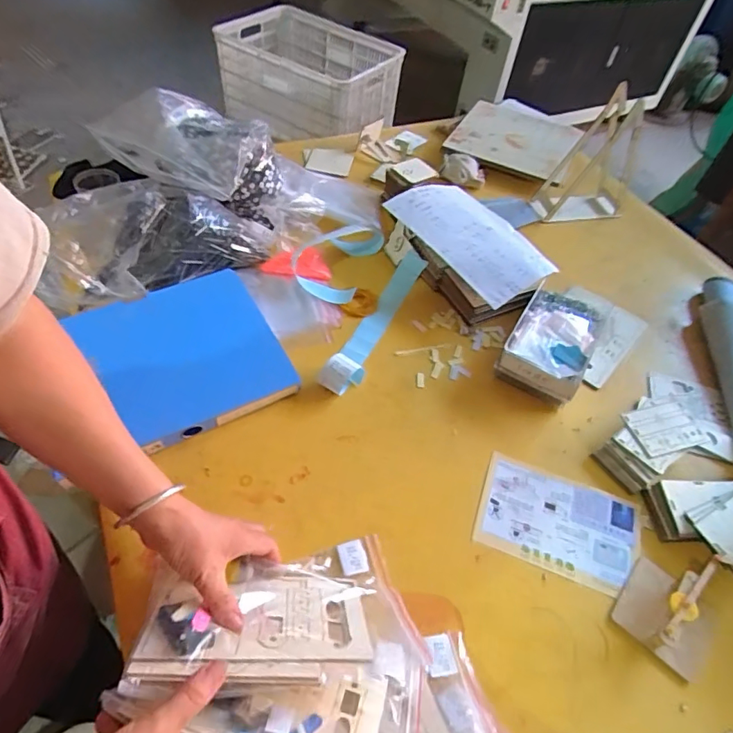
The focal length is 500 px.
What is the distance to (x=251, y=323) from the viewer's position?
0.759 metres

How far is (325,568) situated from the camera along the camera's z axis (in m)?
0.582

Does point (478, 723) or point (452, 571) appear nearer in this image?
point (478, 723)

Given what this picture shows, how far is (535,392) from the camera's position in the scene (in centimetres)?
77.4

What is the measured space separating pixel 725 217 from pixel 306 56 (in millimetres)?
1515

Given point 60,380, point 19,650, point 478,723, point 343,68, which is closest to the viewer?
point 60,380

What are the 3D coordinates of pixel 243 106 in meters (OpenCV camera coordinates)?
(-0.494, -1.044, 1.989)

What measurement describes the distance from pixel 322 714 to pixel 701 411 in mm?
704

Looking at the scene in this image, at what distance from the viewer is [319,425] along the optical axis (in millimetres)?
717

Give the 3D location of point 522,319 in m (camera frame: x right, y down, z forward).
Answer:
(0.249, -0.074, 0.788)

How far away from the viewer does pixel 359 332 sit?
83.0cm

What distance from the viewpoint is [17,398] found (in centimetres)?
38.9

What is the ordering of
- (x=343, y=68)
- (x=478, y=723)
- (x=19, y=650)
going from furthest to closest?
1. (x=343, y=68)
2. (x=19, y=650)
3. (x=478, y=723)

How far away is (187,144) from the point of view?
2.712 ft

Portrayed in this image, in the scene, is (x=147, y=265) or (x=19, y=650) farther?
(x=147, y=265)

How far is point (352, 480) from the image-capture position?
669 millimetres

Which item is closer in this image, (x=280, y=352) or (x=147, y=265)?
(x=280, y=352)

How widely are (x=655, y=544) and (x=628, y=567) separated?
0.189 feet

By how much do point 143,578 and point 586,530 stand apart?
54.6 centimetres

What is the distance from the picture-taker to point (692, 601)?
552mm

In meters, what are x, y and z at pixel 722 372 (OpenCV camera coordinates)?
(0.609, 0.010, 0.846)

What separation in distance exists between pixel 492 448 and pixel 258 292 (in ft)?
1.560

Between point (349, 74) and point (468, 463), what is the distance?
65.88 inches
